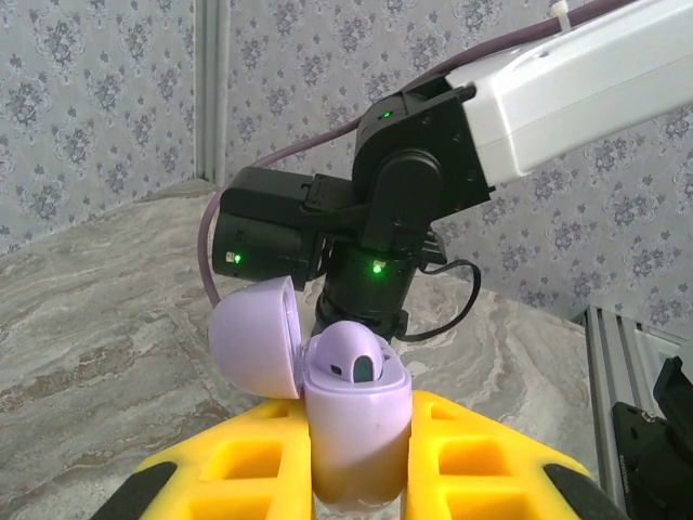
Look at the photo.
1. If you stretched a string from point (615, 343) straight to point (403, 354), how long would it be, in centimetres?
33.0 centimetres.
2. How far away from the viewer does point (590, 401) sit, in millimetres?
496 millimetres.
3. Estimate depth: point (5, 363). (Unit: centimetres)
39.1 centimetres.
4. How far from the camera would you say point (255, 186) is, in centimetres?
24.9 centimetres.
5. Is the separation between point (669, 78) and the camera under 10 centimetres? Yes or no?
No.
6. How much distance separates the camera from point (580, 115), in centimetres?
20.5 centimetres.
